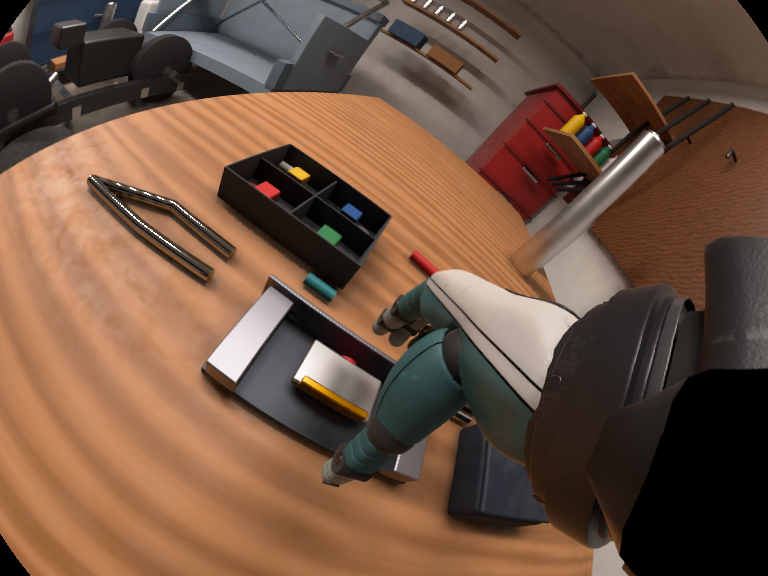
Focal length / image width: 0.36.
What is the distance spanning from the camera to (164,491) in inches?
4.59

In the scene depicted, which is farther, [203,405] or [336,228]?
[336,228]

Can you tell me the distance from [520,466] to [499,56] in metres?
4.662

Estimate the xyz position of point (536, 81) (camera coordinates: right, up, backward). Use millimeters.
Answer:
(2269, 3072, -2825)

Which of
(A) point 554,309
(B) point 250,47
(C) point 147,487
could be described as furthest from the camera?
(B) point 250,47

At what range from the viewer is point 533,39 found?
7.916 ft

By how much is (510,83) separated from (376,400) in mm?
4568

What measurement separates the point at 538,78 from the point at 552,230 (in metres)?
3.977

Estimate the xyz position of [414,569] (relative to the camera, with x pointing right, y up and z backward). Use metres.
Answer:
(0.031, -0.283, -0.171)

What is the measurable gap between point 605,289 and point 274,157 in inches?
67.07

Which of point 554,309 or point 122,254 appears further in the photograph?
point 122,254

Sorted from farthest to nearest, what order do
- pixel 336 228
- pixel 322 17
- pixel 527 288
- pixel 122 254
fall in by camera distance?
pixel 322 17, pixel 527 288, pixel 336 228, pixel 122 254

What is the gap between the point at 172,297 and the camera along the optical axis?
0.211 meters

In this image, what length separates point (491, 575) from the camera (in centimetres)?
19.1

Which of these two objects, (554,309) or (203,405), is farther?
(203,405)

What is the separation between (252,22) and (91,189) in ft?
12.793

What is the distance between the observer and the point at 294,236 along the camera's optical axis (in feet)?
1.050

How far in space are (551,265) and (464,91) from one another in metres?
3.130

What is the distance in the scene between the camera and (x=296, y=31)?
2.066 metres

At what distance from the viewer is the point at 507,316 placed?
0.232 ft

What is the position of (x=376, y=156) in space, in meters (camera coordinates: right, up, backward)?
(-0.022, 0.380, -0.733)

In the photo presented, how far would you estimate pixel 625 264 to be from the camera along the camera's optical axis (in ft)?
3.568

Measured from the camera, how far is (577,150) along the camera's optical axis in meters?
1.363
